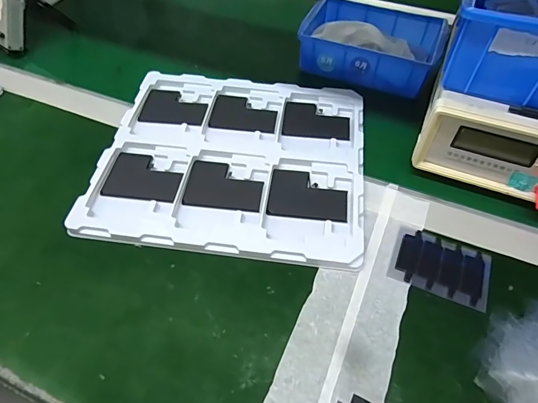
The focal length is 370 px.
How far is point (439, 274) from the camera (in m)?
0.38
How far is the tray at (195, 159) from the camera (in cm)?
46.6
